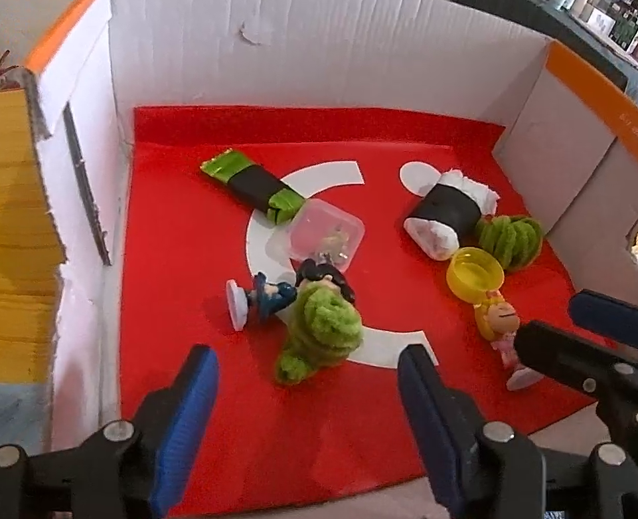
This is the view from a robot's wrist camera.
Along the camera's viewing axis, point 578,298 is 16.7 cm out.
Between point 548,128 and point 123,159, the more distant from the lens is point 548,128.
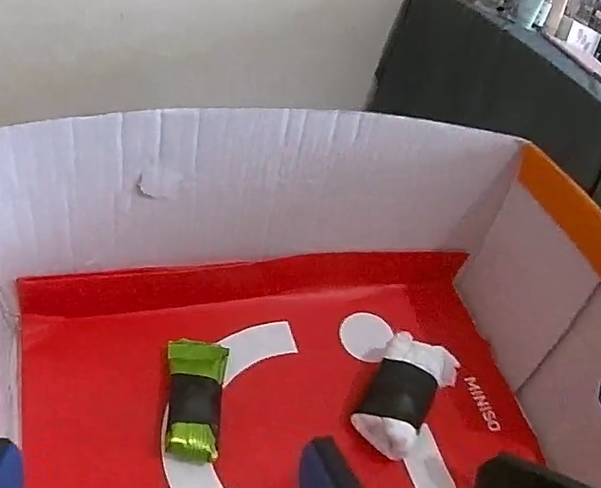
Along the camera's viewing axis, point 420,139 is 25.0 cm out.
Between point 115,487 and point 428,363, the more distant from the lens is point 428,363.
